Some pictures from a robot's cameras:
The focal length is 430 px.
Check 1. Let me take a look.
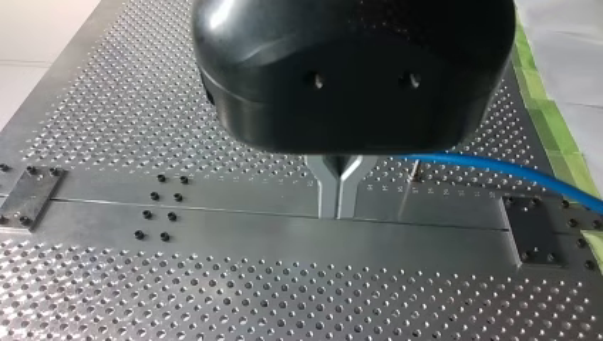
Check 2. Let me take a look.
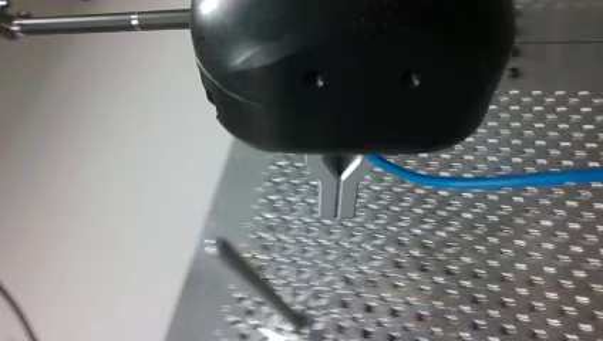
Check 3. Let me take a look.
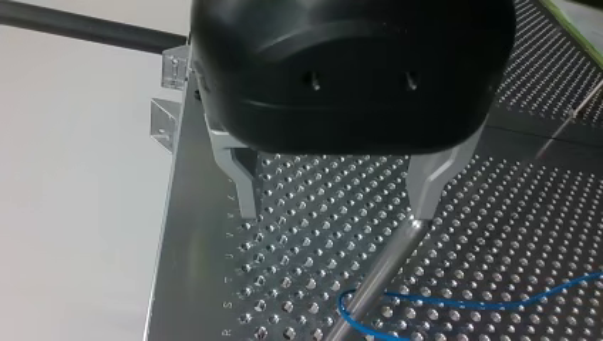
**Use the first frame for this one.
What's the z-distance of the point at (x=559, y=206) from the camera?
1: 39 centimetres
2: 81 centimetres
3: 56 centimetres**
3

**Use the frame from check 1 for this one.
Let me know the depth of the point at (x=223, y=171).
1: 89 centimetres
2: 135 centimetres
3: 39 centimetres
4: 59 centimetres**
4

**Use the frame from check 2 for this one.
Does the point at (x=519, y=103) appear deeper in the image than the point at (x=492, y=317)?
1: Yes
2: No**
1

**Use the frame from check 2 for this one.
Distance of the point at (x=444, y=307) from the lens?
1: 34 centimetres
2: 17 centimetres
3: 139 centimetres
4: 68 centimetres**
1

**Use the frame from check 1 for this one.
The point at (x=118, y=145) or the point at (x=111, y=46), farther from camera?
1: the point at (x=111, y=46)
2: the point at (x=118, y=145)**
1

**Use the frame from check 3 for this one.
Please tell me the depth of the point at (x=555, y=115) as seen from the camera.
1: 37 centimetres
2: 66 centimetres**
2

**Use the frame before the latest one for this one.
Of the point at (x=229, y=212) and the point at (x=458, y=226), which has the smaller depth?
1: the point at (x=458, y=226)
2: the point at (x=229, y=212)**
1

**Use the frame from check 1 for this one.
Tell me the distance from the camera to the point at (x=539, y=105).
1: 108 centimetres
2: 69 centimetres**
2

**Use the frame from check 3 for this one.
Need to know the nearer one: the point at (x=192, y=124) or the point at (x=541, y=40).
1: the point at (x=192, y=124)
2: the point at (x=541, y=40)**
1

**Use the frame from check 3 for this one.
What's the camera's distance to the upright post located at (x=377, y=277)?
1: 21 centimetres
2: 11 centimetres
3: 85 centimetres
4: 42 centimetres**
1

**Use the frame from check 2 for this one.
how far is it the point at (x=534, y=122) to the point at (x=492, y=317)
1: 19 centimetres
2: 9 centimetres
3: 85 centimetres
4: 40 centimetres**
1

